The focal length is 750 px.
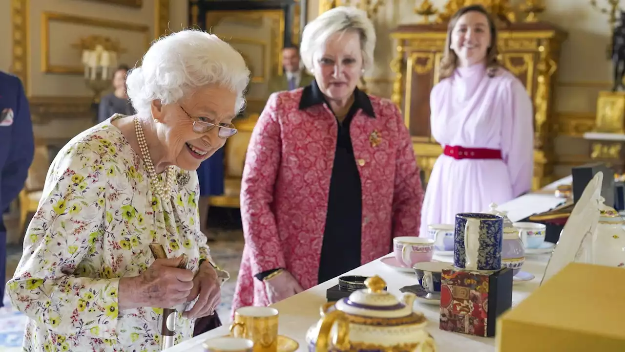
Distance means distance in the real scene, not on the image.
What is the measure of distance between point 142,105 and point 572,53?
596cm

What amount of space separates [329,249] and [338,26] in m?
0.70

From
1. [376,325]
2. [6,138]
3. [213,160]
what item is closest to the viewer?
[376,325]

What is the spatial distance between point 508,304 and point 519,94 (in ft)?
7.21

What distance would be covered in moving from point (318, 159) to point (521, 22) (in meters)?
4.75

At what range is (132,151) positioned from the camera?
1690 millimetres

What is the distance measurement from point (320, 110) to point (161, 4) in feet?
20.6

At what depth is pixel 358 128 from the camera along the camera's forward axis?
7.94 feet

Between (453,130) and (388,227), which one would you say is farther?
(453,130)

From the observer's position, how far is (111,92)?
7.58 meters

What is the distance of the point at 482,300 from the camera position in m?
1.38

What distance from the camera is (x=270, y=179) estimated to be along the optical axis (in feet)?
7.81

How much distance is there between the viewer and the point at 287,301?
1.64m

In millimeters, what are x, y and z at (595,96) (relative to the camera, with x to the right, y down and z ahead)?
(2596, -728, 6926)

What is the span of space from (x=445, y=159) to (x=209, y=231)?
4005mm

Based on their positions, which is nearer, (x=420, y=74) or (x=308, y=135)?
(x=308, y=135)

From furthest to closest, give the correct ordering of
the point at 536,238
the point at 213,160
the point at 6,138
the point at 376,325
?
1. the point at 213,160
2. the point at 6,138
3. the point at 536,238
4. the point at 376,325

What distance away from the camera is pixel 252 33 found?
8102 millimetres

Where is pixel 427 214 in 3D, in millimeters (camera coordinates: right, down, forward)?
(573, 192, 3781)

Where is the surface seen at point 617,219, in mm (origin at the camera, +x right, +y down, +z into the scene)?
(700, 100, 1732)

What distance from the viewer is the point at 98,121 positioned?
725 cm

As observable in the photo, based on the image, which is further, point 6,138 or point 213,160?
point 213,160

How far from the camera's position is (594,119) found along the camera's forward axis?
6887 mm
